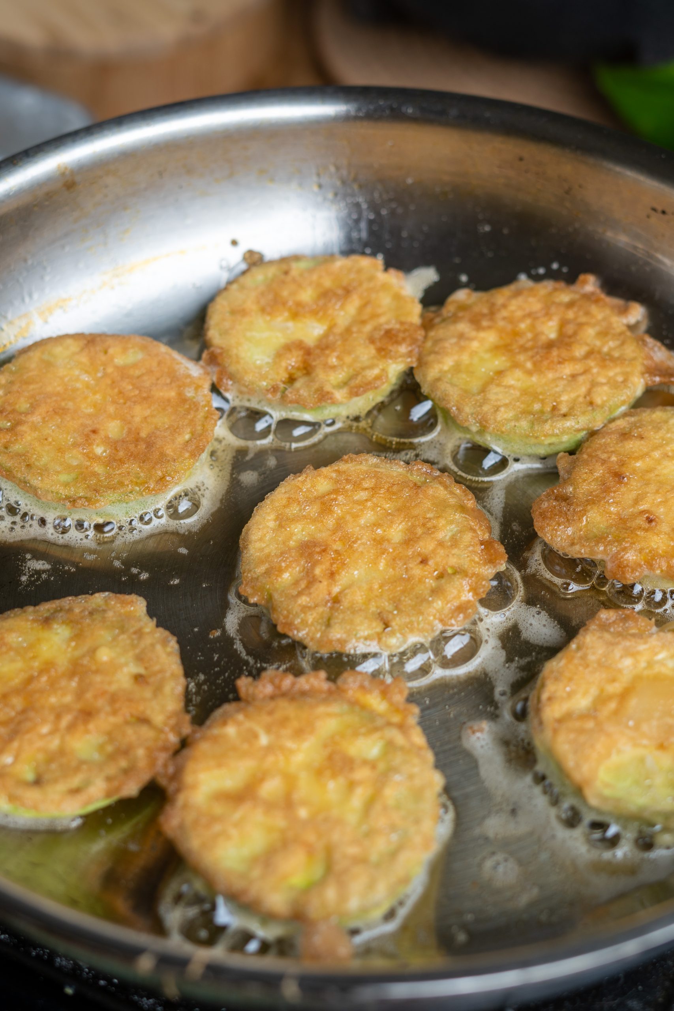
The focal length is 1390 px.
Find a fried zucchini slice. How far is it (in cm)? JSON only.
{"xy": [307, 798], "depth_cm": 28.4}
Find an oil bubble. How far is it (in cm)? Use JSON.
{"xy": [405, 418], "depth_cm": 36.7}
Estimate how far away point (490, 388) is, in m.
0.358
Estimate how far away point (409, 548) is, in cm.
32.9
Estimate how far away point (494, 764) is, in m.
0.304
